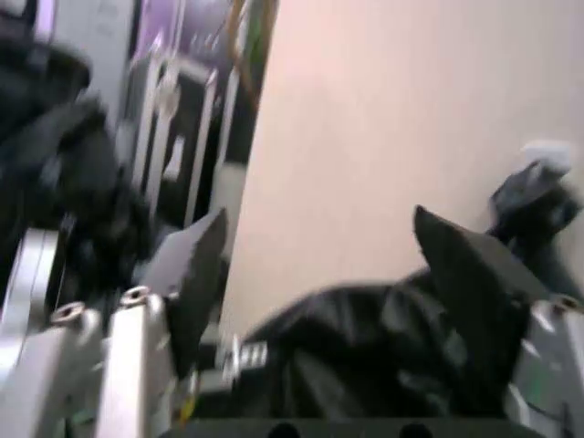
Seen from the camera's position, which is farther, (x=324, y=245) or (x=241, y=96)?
(x=241, y=96)

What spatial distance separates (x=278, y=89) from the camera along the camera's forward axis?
0.728 metres

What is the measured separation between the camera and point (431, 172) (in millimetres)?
460

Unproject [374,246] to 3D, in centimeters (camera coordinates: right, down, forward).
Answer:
(15.0, 3.5, 51.8)

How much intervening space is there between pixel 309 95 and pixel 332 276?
302mm

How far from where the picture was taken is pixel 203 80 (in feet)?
3.700

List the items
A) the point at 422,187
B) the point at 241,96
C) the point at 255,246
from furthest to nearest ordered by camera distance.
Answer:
1. the point at 241,96
2. the point at 255,246
3. the point at 422,187

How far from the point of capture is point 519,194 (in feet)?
1.124

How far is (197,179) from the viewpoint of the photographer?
118.3 cm

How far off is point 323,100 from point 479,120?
29.8cm

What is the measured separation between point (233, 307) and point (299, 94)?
1.452 feet

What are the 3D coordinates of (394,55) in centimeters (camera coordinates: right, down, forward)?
(18.6, -21.7, 51.8)

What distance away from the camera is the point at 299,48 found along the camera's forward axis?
2.247ft

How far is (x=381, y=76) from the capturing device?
21.00 inches

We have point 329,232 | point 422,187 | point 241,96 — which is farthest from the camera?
point 241,96

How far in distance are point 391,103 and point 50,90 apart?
96.6cm

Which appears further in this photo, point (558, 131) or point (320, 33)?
point (320, 33)

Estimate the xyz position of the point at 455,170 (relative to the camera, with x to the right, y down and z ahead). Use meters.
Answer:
(0.247, -0.055, 0.436)

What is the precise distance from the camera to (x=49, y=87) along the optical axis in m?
0.878

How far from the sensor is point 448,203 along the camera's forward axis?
439 millimetres

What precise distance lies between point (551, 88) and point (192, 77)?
1046 millimetres

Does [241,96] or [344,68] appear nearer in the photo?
[344,68]

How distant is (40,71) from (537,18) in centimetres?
116.4
